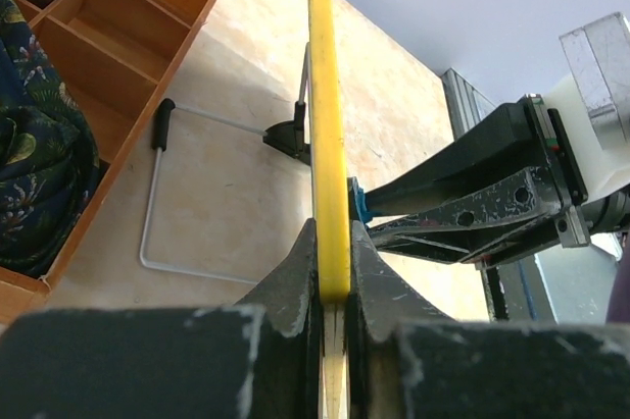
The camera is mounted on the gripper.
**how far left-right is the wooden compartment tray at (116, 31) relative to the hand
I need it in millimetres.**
Estimate: 185 mm left.

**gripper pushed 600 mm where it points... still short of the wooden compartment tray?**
No

